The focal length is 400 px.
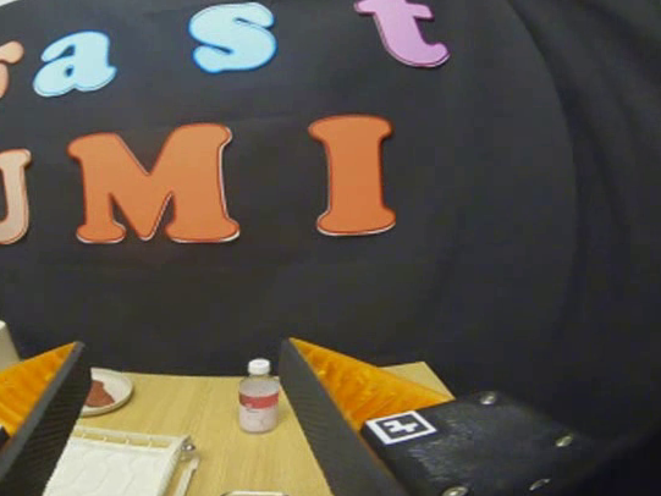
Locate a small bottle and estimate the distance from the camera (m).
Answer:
[258,396], 0.551 m

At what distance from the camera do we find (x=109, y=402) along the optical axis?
2.104ft

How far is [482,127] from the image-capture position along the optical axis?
786 millimetres

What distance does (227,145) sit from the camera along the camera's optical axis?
0.721m

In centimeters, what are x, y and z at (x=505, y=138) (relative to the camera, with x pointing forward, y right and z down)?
(80.2, 40.9, -24.8)

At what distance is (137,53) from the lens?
66.4 cm

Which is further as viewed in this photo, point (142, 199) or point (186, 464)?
point (142, 199)

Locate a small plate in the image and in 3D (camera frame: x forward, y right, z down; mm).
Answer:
[114,386], at (689, -409, 342)

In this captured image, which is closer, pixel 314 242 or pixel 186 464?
pixel 186 464

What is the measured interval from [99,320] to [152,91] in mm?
587

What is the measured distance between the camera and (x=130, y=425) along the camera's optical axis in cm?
60.8

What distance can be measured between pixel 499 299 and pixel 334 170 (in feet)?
1.633

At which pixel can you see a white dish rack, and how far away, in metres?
[119,481], 0.441 metres

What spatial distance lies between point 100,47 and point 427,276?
0.891m

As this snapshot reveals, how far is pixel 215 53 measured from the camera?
0.689 meters

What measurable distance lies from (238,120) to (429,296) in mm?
558

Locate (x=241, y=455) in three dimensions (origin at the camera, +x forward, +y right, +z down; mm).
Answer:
(577, -110, 396)

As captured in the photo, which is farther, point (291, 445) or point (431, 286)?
point (431, 286)

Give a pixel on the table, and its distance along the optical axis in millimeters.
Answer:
(224, 440), 611 millimeters

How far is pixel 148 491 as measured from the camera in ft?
1.427

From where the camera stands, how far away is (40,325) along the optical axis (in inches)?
29.47
